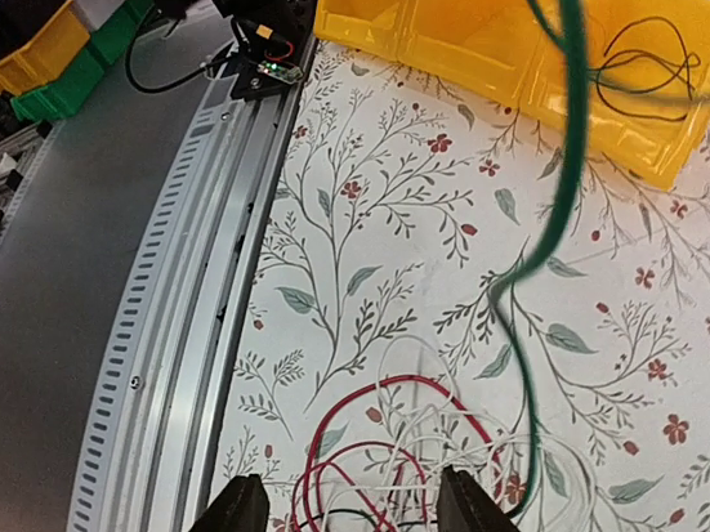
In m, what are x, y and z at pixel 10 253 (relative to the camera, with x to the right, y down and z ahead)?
(-0.460, -0.018, 0.463)

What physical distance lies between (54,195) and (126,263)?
240mm

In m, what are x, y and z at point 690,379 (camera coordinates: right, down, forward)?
(0.190, 0.063, 0.193)

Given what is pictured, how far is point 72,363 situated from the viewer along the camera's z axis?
0.33 metres

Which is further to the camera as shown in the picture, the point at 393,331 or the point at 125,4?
the point at 125,4

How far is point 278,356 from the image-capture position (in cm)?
27.9

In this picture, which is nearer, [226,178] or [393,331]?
[393,331]

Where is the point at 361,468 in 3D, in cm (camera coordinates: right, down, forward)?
(0.4, 11.4, 23.0)

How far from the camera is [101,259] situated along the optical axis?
1.256ft

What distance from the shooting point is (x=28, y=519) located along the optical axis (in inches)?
10.51

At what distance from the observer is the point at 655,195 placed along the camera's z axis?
25.0 cm

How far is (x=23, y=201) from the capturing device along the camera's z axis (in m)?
0.52

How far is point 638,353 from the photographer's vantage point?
21.1 cm

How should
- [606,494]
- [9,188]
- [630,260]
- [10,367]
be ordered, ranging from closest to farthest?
[606,494], [630,260], [10,367], [9,188]

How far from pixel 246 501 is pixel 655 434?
0.22 m

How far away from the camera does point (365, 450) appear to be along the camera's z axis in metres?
0.23

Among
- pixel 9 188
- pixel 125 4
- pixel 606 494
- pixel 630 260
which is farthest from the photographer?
pixel 125 4

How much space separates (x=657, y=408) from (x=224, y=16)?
1.628ft

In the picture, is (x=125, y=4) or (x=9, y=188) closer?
(x=9, y=188)

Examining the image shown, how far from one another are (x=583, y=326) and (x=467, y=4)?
0.30 meters

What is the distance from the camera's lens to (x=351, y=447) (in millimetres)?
237

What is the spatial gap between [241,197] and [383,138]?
128 millimetres

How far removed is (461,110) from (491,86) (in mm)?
44
